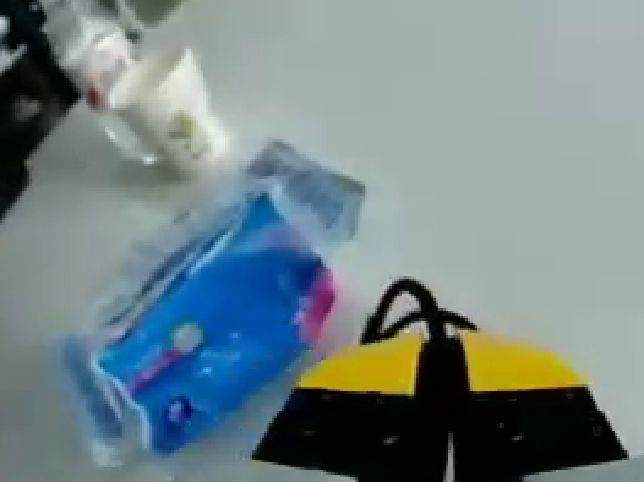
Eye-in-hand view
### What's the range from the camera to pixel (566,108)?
About 0.270 m.

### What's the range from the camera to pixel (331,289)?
About 0.245 m.

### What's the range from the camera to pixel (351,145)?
About 0.332 m.

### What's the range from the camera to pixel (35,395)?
About 0.313 m.

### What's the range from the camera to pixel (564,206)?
About 0.235 m.

